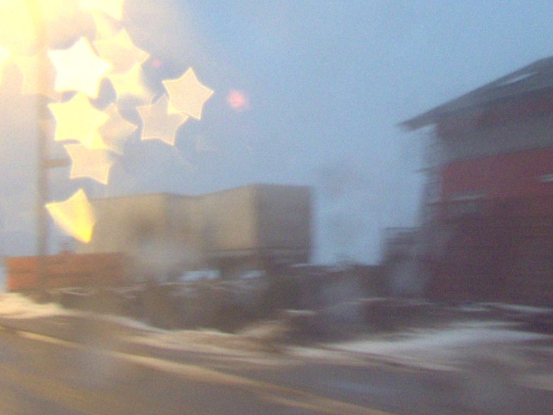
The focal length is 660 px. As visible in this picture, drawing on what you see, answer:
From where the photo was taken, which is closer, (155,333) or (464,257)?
(464,257)

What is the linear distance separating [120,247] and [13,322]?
272 inches

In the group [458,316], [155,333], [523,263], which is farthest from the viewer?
[155,333]

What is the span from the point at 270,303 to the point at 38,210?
564 centimetres

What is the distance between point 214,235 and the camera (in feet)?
64.1

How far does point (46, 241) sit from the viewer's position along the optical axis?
14.1m

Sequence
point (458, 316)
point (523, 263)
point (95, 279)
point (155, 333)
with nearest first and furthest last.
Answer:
point (458, 316)
point (523, 263)
point (155, 333)
point (95, 279)

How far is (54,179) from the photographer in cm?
1392

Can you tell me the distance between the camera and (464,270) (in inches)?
471

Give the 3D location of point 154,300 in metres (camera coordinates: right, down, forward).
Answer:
(-2.67, 2.03, 15.42)

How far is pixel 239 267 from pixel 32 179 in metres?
6.29

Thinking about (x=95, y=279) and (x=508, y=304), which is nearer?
(x=508, y=304)

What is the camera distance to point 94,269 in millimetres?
17036

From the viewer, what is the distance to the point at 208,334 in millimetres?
15562

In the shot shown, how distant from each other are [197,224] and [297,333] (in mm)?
4551

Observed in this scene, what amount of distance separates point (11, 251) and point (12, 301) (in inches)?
113

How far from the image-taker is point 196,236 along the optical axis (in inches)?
749

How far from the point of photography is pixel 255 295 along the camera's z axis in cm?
1650

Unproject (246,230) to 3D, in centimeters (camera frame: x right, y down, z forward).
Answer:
(-75, 59, 1799)

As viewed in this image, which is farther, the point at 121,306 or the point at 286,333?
the point at 286,333

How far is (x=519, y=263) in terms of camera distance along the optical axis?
36.0 feet

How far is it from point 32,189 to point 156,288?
3469 millimetres

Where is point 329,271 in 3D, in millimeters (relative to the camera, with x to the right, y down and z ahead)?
(1450, 1686, 17895)
